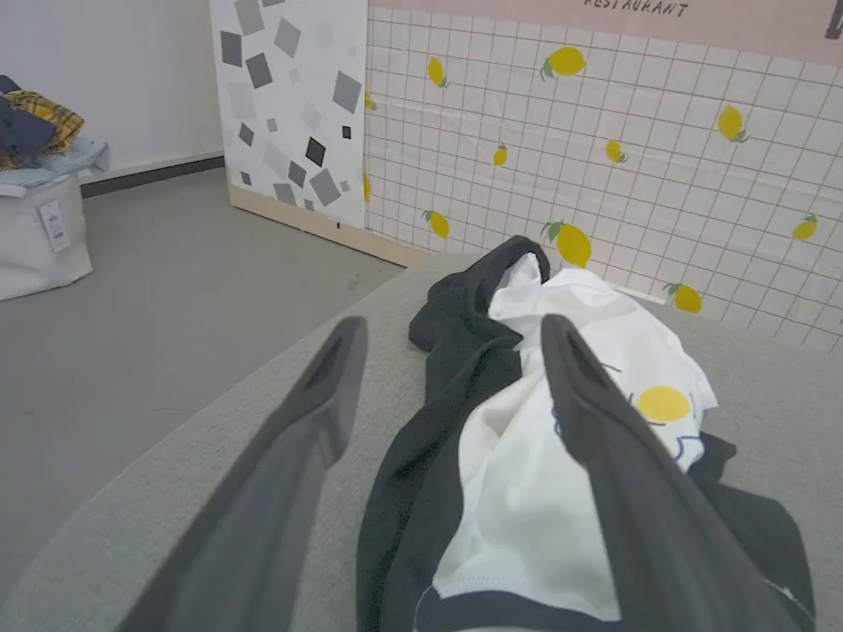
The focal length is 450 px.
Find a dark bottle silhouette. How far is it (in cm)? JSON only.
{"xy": [834, 24], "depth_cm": 66.1}
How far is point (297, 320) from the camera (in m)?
1.061
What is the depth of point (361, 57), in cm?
106.7
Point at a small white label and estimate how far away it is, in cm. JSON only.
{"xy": [51, 211], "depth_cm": 102.0}
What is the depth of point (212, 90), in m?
1.717
